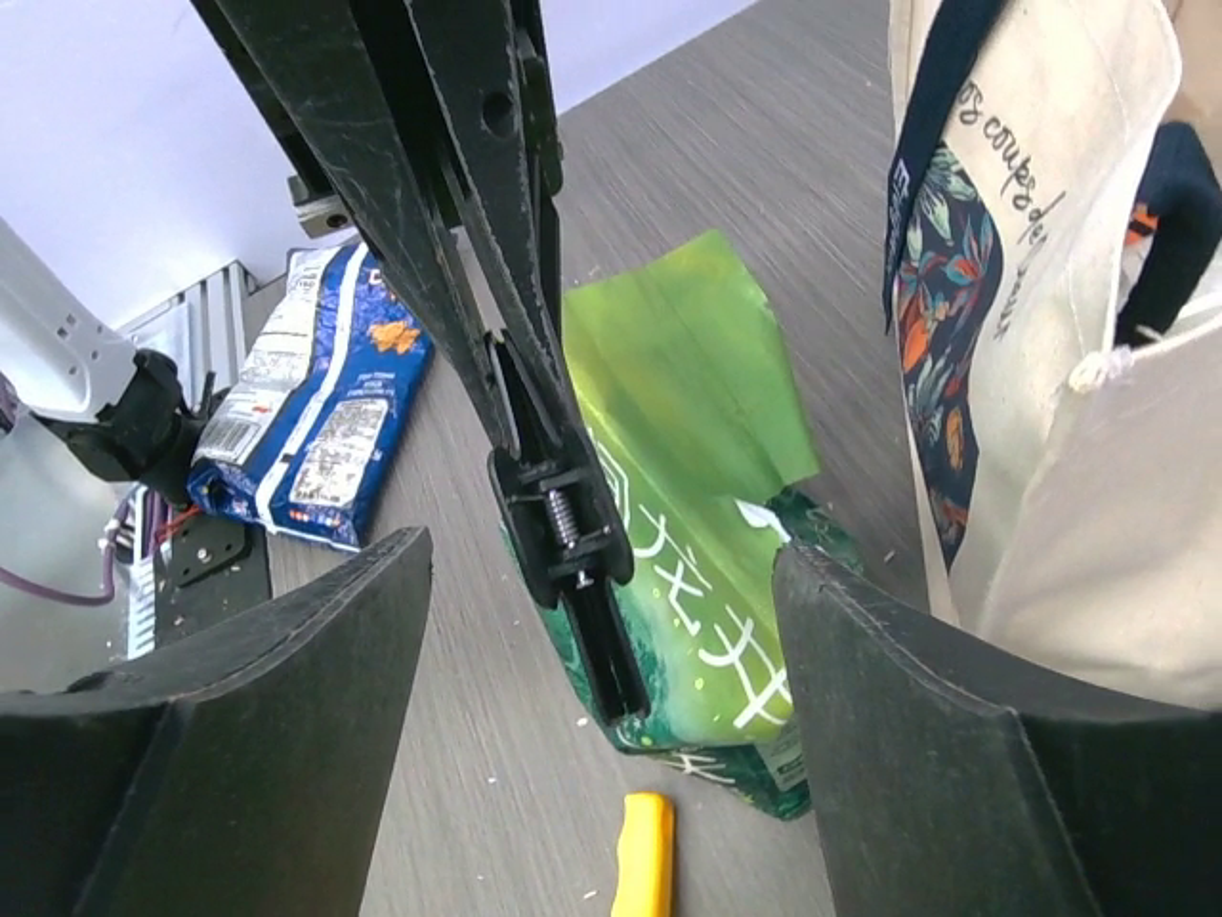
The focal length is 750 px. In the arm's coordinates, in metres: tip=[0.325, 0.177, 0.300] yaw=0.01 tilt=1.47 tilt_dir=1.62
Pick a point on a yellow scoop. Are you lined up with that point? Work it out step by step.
Yellow scoop: pixel (648, 849)
Where the gripper would land if it went straight down: (722, 723)
Offset right in the image ≈ -0.060 m
Offset up in the image ≈ -0.024 m
Image right, in the arm's axes = (cos(yaw), sin(yaw)) = (cos(0.01), sin(0.01)) = (1.000, 0.010)
Image up, in the arm's axes = (-sin(yaw), cos(yaw)) = (-0.010, 1.000)
Move = offset right × image right + offset up × image up = -0.060 × (1.000, 0.010) + (-0.024) × (-0.010, 1.000) = (-0.060, -0.025) m
New position = tip + move = (0.325, 0.177) + (-0.060, -0.025) = (0.265, 0.152) m
Distance to move = √((-0.060)² + (-0.025)²) = 0.065 m
Lined up (within 0.02 m)? 0.065 ≥ 0.02, so no
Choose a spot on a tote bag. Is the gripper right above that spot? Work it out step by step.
Tote bag: pixel (1070, 383)
Where the gripper would land if it went straight down: (722, 723)
Offset right in the image ≈ 0.100 m
Offset up in the image ≈ 0.035 m
Image right, in the arm's axes = (cos(yaw), sin(yaw)) = (cos(0.01), sin(0.01)) = (1.000, 0.010)
Image up, in the arm's axes = (-sin(yaw), cos(yaw)) = (-0.010, 1.000)
Move = offset right × image right + offset up × image up = 0.100 × (1.000, 0.010) + 0.035 × (-0.010, 1.000) = (0.100, 0.036) m
New position = tip + move = (0.325, 0.177) + (0.100, 0.036) = (0.425, 0.213) m
Distance to move = √(0.100² + 0.036²) = 0.106 m
Lined up (within 0.02 m)? 0.106 ≥ 0.02, so no
